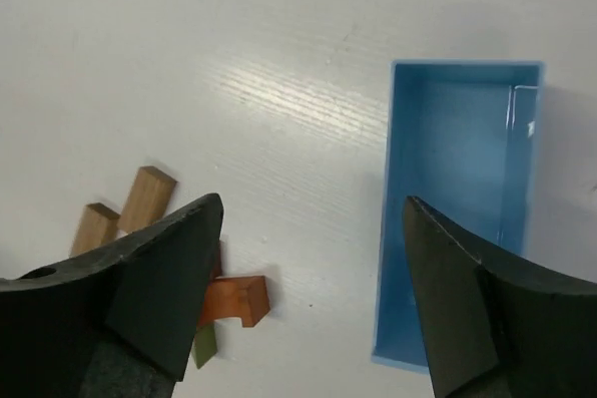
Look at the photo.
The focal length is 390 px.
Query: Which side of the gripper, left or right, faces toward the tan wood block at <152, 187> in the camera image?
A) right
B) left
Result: B
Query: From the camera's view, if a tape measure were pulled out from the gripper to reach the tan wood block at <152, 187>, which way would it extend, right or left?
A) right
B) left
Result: B
